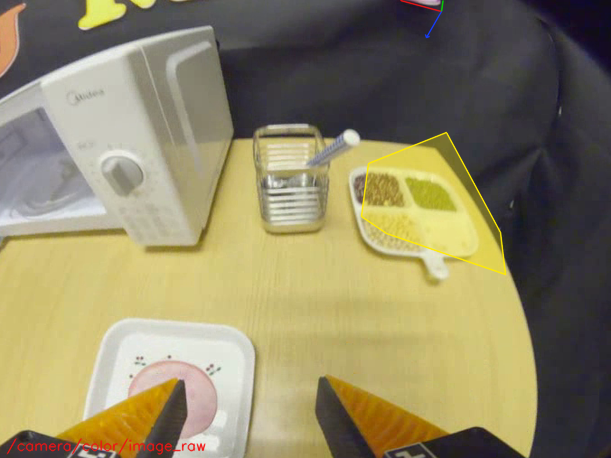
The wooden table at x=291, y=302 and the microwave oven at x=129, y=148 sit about 20.6 centimetres from each other.
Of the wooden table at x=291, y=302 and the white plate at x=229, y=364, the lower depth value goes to the white plate.
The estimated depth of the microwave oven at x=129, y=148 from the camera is 18.6 centimetres.
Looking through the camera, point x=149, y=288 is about 26.1 centimetres away.
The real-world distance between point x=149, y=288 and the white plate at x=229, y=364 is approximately 12.9 centimetres.
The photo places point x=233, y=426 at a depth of 16.6 centimetres.
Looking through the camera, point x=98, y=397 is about 15.7 centimetres away.
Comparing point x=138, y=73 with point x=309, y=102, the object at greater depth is point x=309, y=102.
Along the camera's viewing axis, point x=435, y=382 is 20.5 centimetres out.
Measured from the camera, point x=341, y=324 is 24.4 centimetres away.
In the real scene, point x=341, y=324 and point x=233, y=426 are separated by 13.5 centimetres, point to point.
